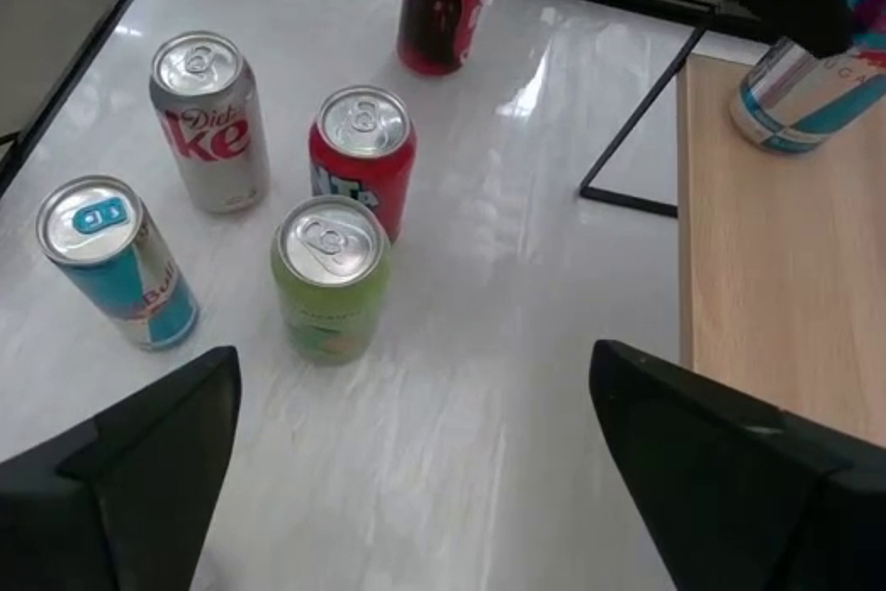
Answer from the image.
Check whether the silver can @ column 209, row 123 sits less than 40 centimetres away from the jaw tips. Yes
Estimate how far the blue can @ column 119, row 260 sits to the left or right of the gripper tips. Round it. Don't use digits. Left by thirteen centimetres
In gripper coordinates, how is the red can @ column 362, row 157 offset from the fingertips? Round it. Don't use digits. Left by one centimetre / up by one centimetre / forward by twenty-two centimetres
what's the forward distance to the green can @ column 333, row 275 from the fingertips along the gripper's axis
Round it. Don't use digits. Seventeen centimetres
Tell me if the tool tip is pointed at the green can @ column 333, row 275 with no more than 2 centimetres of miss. No
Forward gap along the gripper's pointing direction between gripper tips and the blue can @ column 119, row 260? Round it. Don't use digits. Sixteen centimetres
